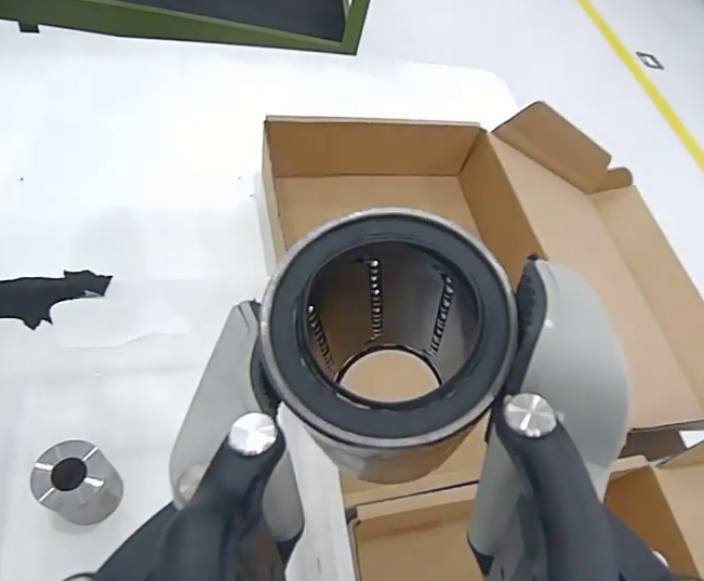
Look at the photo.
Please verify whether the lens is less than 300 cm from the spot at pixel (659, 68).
yes
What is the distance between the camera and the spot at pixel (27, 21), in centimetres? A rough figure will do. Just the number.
82
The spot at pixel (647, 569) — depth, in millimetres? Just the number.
71
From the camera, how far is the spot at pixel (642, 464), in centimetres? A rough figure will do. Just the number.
33
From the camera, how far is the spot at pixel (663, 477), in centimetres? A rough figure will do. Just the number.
33
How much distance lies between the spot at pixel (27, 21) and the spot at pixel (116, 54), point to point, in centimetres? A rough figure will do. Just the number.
40
